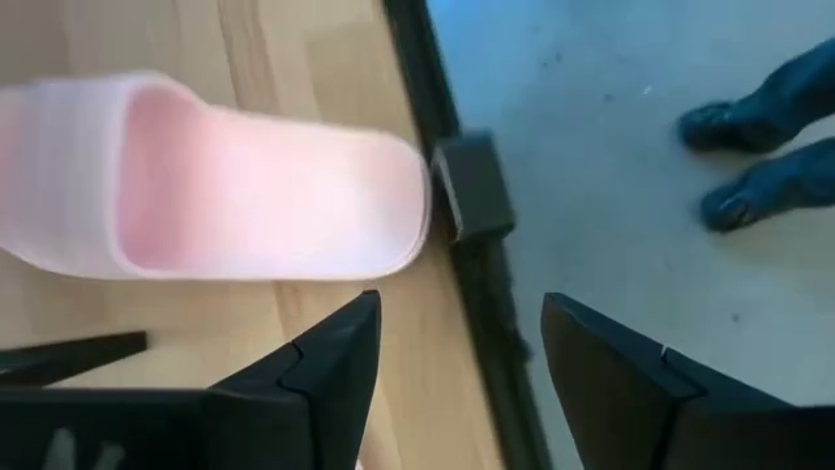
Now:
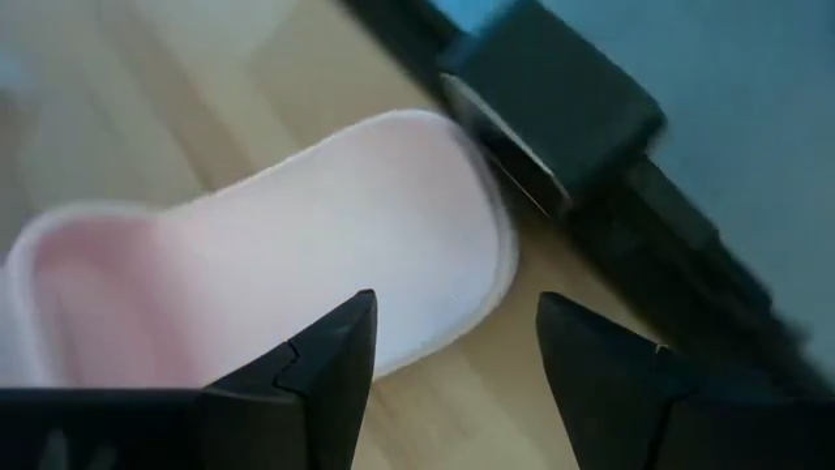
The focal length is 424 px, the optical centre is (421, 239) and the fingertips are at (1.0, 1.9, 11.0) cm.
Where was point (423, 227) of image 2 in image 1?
[377, 211]
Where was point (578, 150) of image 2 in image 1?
[475, 221]
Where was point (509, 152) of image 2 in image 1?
[446, 201]
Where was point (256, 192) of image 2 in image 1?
[281, 134]
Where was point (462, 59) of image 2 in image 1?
[450, 147]
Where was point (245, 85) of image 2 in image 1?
[301, 53]
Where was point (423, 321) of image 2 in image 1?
[350, 260]
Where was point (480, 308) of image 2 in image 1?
[384, 271]
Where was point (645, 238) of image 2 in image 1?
[484, 275]
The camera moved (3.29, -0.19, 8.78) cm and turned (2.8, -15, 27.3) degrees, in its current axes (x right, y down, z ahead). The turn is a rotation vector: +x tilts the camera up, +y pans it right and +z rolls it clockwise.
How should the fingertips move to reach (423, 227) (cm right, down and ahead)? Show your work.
Same point in image 1: (377, 211)
Lens distortion: small
With the camera's turn undone = (377, 211) rotated by (-2.8, 15, -27.3) degrees = (481, 228)
Disparity in x = 481 - 423 = 58 px
Pixels from centre = 481 - 421 = 60 px
Depth = (focal length * move right - pixels from centre * move ahead) / disparity = (424 * 3.29 - 60 * 8.78) / 58 = (1394.96 - 526.8) / 58 = 868.16 / 58 = 15.0 cm
Right of the camera = (x - centre x) * depth / focal length = (423 - 421) * 15.0 / 424 = 0.1 cm
Down from the camera = (y - centre y) * depth / focal length = (227 - 239) * 15.0 / 424 = -0.4 cm
Offset = (right, down, depth) - fingertips = (0.1, -0.4, 15.0) - (1.0, 1.9, 11.0) = (-0.9, -2.3, 4.0) cm
If I closed now, would that point be between the fingertips? no
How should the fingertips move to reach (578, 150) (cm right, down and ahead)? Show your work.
Same point in image 1: (475, 221)
Lens distortion: small
With the camera's turn undone = (475, 221) rotated by (-2.8, 15, -27.3) degrees = (579, 189)
Disparity in y = 189 - 150 = 39 px
Pixels from centre = 189 - 239 = -50 px
Depth = (focal length * move down - pixels from centre * move ahead) / disparity = (424 * (-0.19) - (-50) * 8.78) / 39 = (-80.56 - (-439)) / 39 = 358.44 / 39 = 9.2 cm
Right of the camera = (x - centre x) * depth / focal length = (578 - 421) * 9.2 / 424 = 3.4 cm
Down from the camera = (y - centre y) * depth / focal length = (150 - 239) * 9.2 / 424 = -1.9 cm
Offset = (right, down, depth) - fingertips = (3.4, -1.9, 9.2) - (1.0, 1.9, 11.0) = (2.4, -3.8, -1.8) cm
If I closed now, would that point be between the fingertips? no
